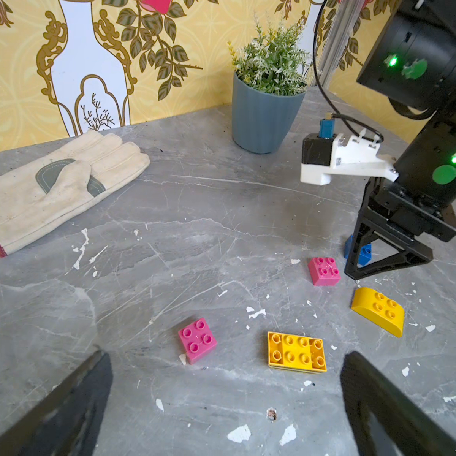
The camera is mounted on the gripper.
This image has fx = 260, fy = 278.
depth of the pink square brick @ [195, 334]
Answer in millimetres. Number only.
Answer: 272
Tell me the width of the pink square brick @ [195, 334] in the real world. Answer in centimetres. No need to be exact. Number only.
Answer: 3
